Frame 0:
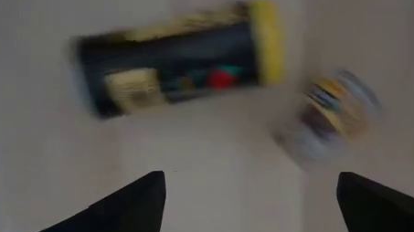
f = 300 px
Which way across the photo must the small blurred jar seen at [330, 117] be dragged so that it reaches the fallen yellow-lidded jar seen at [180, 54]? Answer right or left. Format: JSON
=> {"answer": "left"}
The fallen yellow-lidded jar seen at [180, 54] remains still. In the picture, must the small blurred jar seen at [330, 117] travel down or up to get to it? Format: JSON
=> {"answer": "up"}
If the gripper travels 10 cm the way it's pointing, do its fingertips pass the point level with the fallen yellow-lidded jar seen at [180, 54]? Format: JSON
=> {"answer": true}
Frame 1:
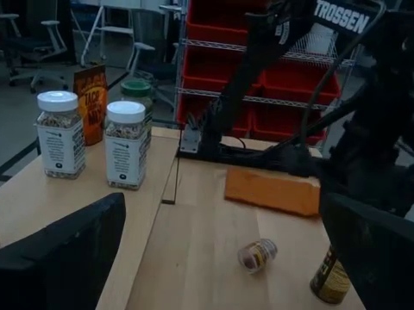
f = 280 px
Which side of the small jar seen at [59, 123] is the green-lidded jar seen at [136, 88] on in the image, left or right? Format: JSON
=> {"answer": "right"}
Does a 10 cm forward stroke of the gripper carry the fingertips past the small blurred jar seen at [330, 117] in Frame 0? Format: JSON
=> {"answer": true}
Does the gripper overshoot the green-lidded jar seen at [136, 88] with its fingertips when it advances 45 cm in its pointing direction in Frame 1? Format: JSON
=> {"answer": true}
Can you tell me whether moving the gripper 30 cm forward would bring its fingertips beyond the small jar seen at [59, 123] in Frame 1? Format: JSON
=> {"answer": true}
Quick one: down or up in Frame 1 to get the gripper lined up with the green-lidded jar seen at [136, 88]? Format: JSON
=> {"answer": "up"}
